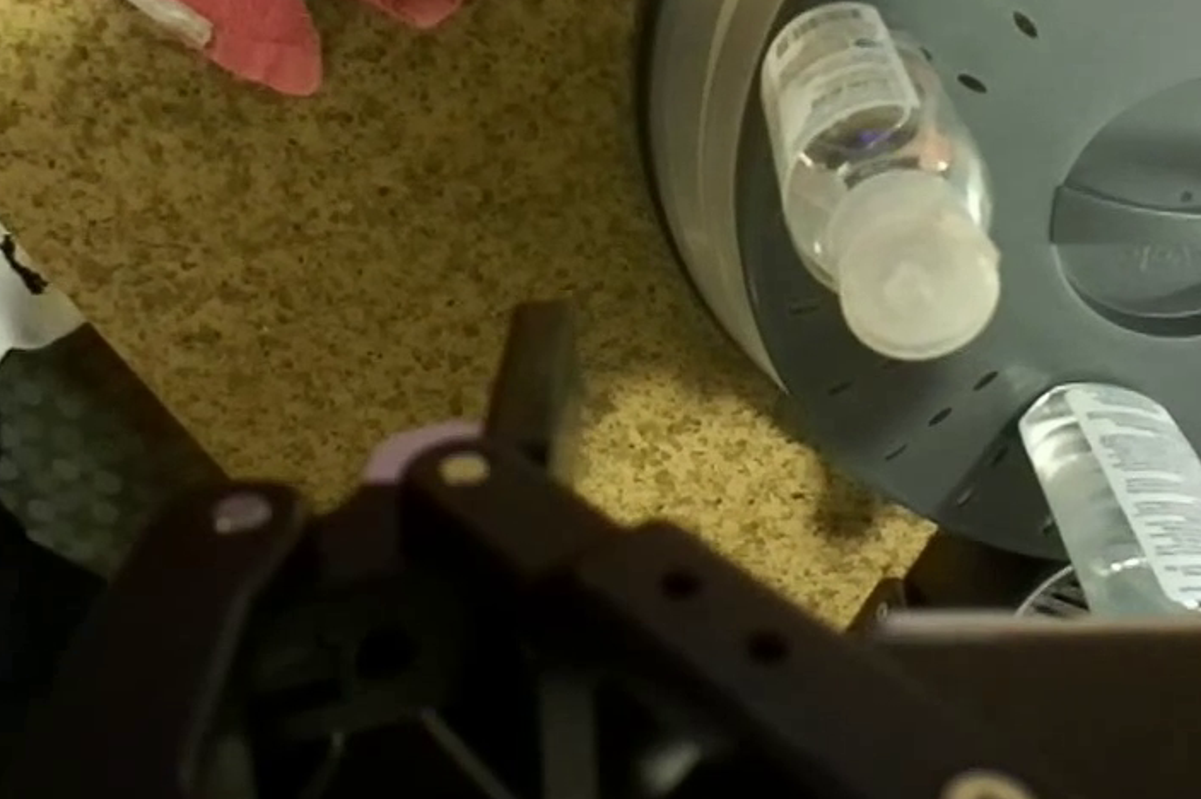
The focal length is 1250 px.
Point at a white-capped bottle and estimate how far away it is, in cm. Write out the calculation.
Location: (875, 152)
Edge pixels: (782, 200), (979, 162)
Size in pixels = sqrt((979 - 782)^2 + (200 - 162)^2) = 201 px
True size: about 3.4 cm
Distance = focal length * true size / size in pixels = 1250 * 3.4 / 201 = 21.1 cm
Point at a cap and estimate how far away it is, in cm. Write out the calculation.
Location: (913, 250)
Edge pixels: (892, 170), (938, 356)
Size in pixels = sqrt((938 - 892)^2 + (356 - 170)^2) = 192 px
True size: about 2.9 cm
Distance = focal length * true size / size in pixels = 1250 * 2.9 / 192 = 18.9 cm
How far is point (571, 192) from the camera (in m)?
0.374
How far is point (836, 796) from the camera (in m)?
0.072
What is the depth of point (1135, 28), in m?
0.268
